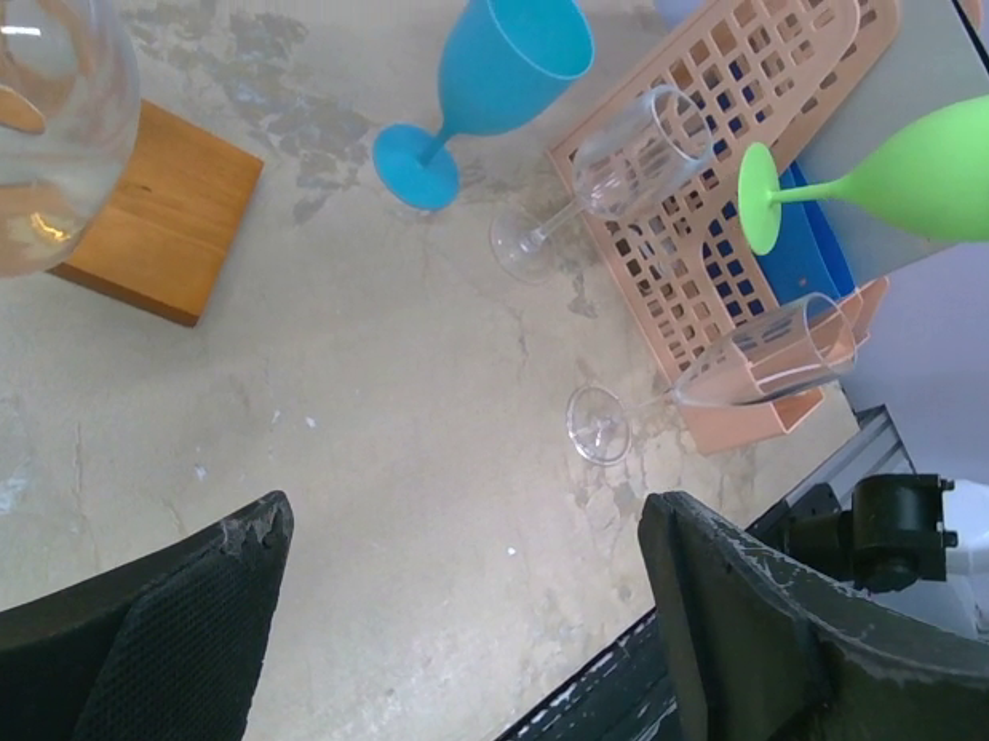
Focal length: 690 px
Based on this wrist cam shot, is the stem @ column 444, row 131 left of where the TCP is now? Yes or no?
yes

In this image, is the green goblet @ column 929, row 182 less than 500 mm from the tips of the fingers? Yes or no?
yes

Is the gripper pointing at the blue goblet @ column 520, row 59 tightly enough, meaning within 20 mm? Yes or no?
no

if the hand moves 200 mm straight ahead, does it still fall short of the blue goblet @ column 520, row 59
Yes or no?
yes

